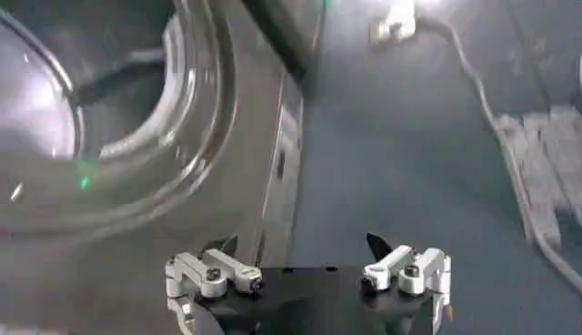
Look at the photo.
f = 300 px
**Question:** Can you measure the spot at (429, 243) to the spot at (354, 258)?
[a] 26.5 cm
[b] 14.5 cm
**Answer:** b

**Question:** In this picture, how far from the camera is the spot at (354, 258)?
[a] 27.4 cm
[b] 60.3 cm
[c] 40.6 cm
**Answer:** b

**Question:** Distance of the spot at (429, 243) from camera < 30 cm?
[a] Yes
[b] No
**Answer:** b

